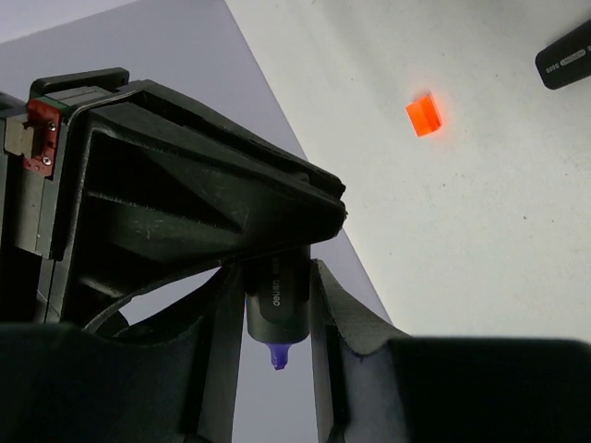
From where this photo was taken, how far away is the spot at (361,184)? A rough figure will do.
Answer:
53 cm
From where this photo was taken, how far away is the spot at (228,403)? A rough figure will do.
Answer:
10 cm
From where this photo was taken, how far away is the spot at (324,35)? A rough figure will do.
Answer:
43 cm
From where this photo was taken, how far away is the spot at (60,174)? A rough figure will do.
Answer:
10 cm
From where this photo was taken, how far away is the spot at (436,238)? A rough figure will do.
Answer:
41 cm
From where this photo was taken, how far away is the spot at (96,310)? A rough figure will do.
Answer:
13 cm
